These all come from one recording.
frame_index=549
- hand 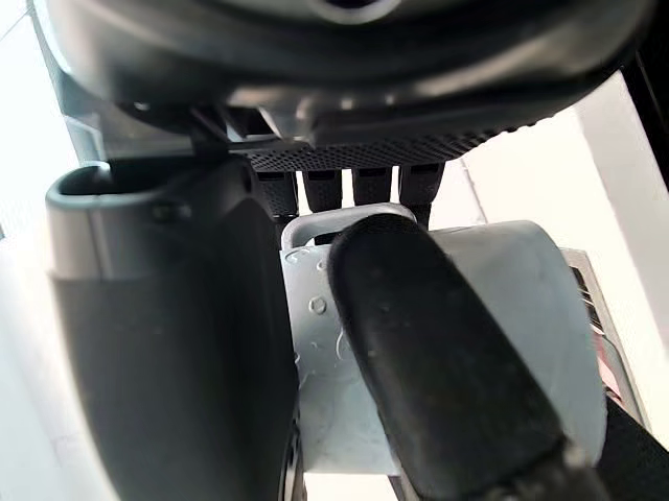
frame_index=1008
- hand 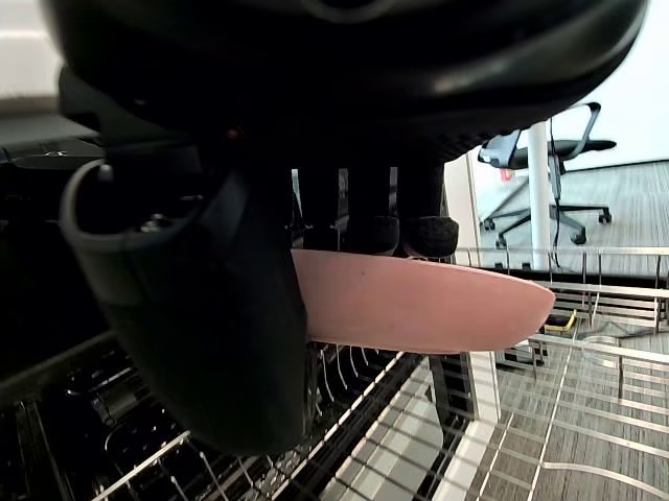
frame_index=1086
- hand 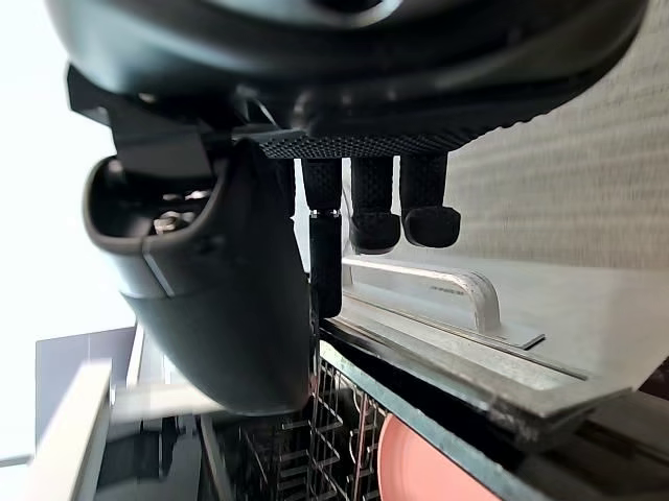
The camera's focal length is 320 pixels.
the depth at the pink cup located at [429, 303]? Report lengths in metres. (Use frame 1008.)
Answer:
0.092 m
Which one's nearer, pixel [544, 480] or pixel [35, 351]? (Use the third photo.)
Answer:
Pixel [544, 480]
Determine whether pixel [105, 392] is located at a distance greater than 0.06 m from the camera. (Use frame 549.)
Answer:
Nope
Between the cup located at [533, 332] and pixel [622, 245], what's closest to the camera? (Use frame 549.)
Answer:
The cup located at [533, 332]
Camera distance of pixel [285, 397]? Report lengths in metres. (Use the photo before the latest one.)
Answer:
0.072 m
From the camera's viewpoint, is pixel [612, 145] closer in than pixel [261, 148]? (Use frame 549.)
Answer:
Nope
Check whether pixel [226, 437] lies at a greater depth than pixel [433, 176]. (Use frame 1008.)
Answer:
Nope
